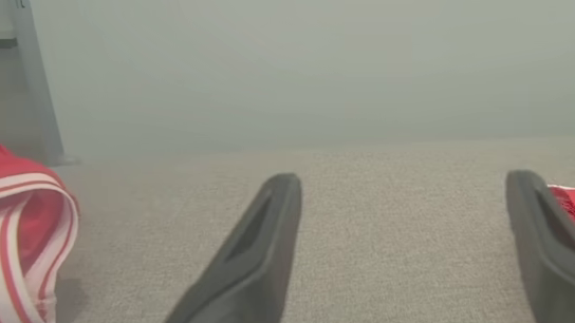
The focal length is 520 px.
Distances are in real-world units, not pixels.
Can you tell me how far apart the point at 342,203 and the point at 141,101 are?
52.0 cm

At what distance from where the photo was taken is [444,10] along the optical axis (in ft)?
2.521

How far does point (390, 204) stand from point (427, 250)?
0.070m

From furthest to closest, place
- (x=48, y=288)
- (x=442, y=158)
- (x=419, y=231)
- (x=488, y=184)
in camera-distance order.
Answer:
(x=442, y=158) → (x=488, y=184) → (x=419, y=231) → (x=48, y=288)

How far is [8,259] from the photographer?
0.295m

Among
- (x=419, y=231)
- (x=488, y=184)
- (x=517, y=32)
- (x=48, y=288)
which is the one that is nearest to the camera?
(x=48, y=288)

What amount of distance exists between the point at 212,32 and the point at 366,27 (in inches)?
8.81

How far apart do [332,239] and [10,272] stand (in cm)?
18.3

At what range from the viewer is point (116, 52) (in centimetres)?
81.9

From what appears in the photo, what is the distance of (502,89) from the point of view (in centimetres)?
81.7

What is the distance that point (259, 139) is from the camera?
2.861 feet

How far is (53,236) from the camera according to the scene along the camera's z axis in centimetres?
32.5

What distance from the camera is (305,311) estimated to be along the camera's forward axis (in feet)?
1.014

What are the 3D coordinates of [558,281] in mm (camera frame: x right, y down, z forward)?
(39, 18, 71)

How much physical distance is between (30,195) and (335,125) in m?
0.583

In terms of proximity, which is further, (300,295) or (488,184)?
(488,184)

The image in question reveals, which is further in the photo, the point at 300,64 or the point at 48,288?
the point at 300,64

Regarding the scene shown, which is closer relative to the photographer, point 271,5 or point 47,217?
point 47,217

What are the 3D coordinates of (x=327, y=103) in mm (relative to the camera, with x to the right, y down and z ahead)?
(63, -93, 841)

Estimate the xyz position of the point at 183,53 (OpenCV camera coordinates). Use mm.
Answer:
(-148, -160, 815)

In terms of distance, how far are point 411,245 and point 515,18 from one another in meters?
0.571

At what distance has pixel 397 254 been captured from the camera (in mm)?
346

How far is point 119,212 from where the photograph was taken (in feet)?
1.462
